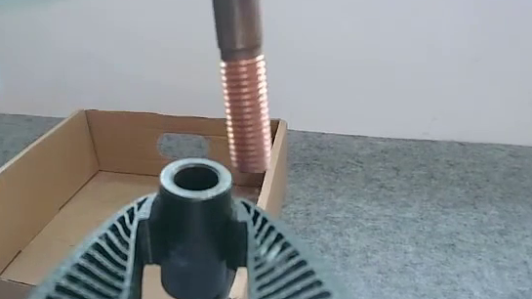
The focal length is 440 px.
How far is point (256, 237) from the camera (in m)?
0.10
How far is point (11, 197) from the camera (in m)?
0.31
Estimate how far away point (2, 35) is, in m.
0.51
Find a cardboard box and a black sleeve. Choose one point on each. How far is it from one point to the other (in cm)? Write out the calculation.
Cardboard box: pixel (44, 203), depth ≈ 34.2 cm
Black sleeve: pixel (194, 224), depth ≈ 10.7 cm
Difference across the image ≈ 14.9 cm
Depth difference = 34.2 - 10.7 = 23.5 cm
Distance = sqrt(difference across the image^2 + depth difference^2) = sqrt(14.9^2 + 23.5^2) = 27.8 cm
